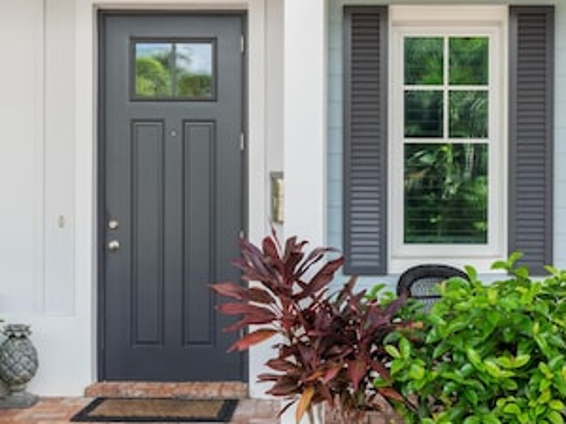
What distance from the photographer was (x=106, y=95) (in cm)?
493

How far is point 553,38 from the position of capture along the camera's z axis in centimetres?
470

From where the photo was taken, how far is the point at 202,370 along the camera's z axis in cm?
491

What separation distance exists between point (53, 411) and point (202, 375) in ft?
2.92

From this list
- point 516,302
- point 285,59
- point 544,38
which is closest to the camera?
point 516,302

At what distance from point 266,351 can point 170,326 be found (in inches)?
25.3

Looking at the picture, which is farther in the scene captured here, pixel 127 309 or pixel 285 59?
pixel 127 309

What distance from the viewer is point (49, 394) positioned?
15.8ft

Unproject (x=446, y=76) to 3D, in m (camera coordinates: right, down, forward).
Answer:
(1.01, -0.84, 4.88)

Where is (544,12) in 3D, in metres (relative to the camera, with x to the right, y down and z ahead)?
(1.56, -1.20, 4.68)

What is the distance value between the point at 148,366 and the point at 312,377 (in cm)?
193

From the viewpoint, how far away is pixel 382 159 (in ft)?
15.7

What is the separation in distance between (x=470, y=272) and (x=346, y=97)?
186cm

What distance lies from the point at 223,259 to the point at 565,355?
239cm

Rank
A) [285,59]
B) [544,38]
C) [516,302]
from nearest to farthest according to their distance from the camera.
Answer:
[516,302]
[285,59]
[544,38]

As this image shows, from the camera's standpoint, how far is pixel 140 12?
4917 millimetres

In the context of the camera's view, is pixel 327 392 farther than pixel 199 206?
No

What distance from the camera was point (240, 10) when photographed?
191 inches

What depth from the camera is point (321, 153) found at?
12.2ft

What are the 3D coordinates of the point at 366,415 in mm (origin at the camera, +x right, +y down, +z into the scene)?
(397, 961, 3707)

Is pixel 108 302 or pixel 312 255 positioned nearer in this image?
pixel 312 255

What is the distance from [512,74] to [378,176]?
101 cm

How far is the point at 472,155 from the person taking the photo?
15.9 ft
